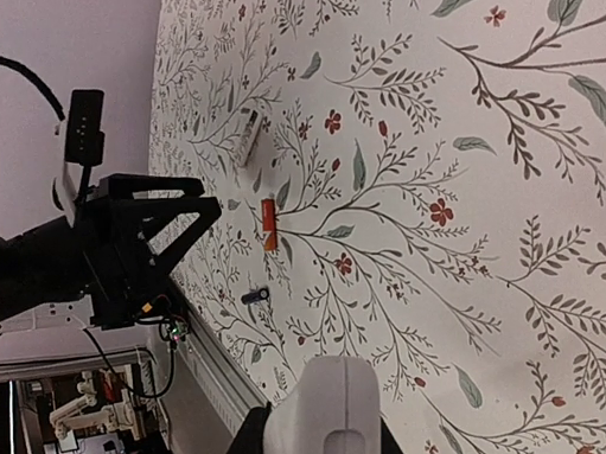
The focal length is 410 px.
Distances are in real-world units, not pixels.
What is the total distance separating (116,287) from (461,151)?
232mm

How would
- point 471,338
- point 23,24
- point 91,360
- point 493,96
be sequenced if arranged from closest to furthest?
point 493,96 < point 471,338 < point 23,24 < point 91,360

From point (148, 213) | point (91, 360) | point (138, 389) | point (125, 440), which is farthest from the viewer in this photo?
point (125, 440)

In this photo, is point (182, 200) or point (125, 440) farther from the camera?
point (125, 440)

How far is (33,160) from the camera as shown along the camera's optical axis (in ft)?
2.162

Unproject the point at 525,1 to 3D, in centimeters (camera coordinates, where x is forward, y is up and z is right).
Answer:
(14.2, 10.0, 9.9)

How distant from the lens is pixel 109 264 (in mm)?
257

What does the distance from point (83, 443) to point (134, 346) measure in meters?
3.551

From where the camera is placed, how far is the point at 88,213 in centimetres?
25.7

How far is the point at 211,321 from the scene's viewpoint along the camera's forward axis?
50.5cm

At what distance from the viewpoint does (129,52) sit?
0.695 meters

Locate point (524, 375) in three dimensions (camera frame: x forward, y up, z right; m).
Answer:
(0.162, -0.070, 0.104)

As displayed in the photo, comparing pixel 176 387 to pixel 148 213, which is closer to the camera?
pixel 148 213

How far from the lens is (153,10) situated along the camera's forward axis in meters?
0.689

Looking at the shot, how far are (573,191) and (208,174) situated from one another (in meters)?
0.401

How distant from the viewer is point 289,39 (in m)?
0.302

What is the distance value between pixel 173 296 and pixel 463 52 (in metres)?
0.560

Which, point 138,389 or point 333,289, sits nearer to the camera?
point 333,289

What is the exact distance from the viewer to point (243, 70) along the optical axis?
37.3 centimetres

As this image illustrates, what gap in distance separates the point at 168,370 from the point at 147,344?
0.188 m

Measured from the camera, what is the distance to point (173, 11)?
581 millimetres

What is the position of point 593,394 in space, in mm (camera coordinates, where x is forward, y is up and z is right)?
(132, -73, 124)

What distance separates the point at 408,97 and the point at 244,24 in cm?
23.3
